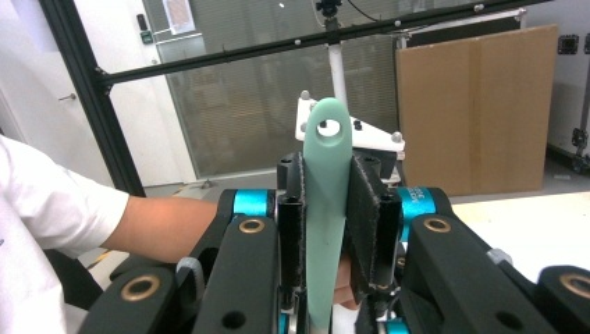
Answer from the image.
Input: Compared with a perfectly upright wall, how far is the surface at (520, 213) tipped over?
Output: 90°
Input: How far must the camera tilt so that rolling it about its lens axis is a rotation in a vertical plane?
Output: 19°
